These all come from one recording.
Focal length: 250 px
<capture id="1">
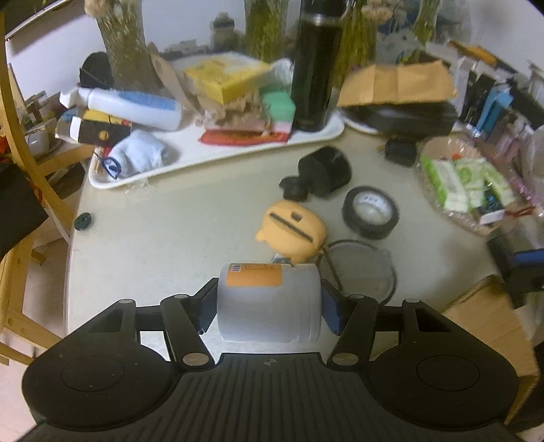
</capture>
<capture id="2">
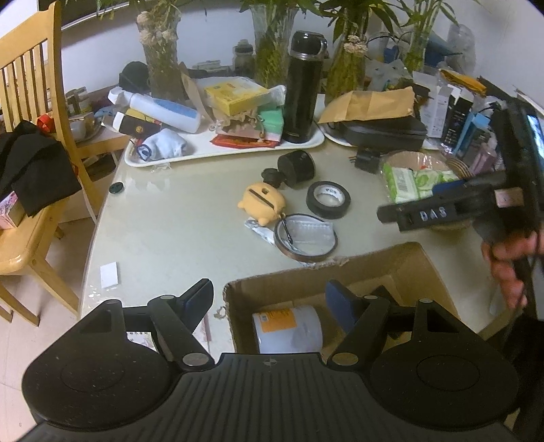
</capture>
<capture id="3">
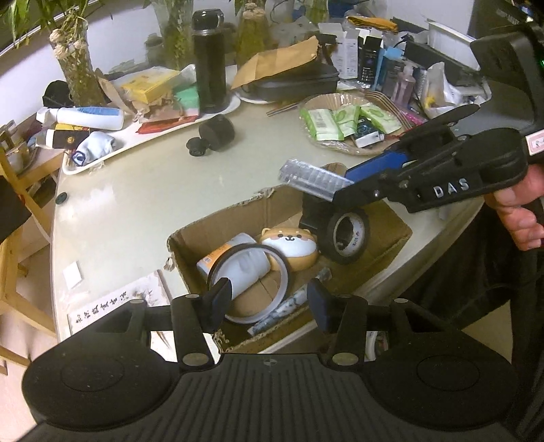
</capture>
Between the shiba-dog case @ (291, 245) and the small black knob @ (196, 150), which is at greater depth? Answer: small black knob
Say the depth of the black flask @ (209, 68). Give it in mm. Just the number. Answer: 439
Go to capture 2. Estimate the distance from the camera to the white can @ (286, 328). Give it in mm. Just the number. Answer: 219
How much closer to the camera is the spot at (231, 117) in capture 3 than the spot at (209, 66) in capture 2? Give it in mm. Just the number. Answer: 301
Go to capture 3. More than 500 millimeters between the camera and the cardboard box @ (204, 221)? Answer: No
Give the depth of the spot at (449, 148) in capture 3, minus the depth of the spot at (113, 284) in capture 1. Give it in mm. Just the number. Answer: -123
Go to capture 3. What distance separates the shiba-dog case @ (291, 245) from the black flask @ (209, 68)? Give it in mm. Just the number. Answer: 412
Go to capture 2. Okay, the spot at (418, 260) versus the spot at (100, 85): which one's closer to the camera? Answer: spot at (418, 260)
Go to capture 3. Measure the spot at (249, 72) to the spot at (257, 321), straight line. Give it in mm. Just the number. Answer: 488
